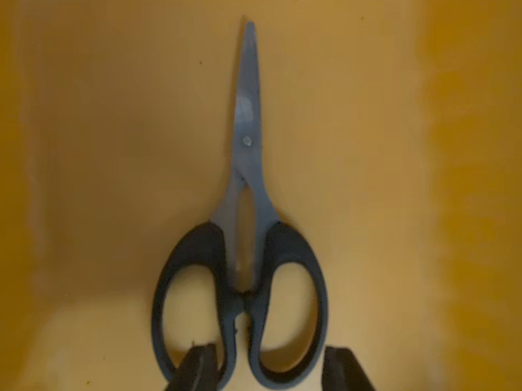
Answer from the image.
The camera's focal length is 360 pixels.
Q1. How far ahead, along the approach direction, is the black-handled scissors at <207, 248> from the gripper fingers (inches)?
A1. ~1.4 in

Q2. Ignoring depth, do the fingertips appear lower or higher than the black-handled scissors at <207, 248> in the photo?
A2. Lower

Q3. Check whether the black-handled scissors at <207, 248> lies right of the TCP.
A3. No

